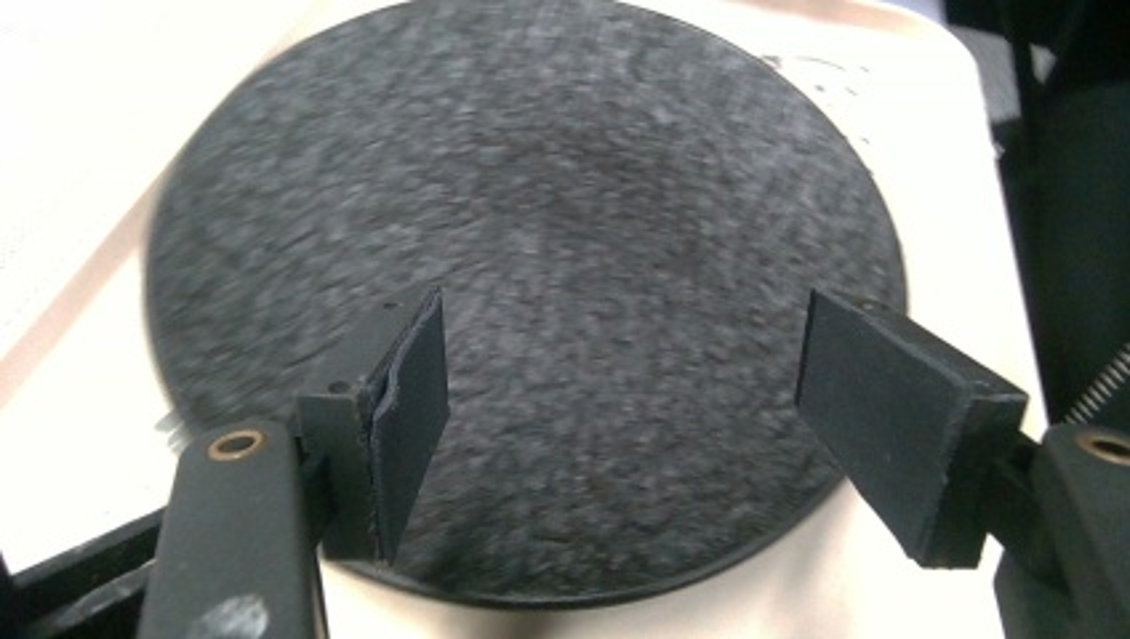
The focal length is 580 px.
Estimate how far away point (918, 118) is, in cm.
23.3
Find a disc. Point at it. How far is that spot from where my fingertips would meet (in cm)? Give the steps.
Where the fingertips would meet: at (616, 329), depth ~ 11.2 cm
Disc: at (534, 240), depth ~ 17.4 cm
Ahead = object depth - fingertip depth = 17.4 - 11.2 = 6.2 cm
Right of the fingertips ~ -1.9 cm
Down from the fingertips ~ -2.6 cm
Straight-line distance = sqrt(ahead**2 + right**2 + down**2) = sqrt(6.2**2 + (-1.9)**2 + (-2.6)**2) = 7.0 cm
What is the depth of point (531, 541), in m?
0.127
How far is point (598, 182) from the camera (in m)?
0.187
